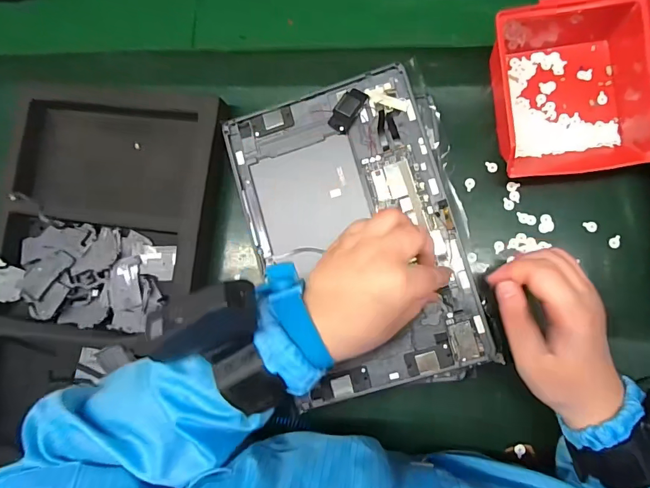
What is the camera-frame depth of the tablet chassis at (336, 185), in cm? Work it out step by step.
Edges: (322, 88), (404, 385)
True size across the line of sight ≈ 25.8 cm
Size in pixels = √((404 − 322)² + (385 − 88)²) = 308 px
Focal length ≈ 410 px
Distance = focal length × true size / size in pixels = 410 × 25.8 / 308 = 34.3 cm
